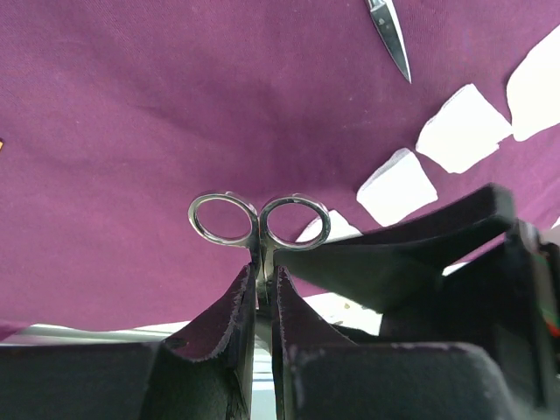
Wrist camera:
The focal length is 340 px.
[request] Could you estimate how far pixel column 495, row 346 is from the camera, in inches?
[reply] 4.0 in.
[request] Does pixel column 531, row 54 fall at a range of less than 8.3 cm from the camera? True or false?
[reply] False.
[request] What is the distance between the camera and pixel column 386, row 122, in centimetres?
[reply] 21.0 cm.
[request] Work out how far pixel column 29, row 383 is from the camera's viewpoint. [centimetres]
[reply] 3.1 cm.
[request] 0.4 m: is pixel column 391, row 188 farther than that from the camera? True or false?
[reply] False.
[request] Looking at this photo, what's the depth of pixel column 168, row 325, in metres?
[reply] 0.307 m.
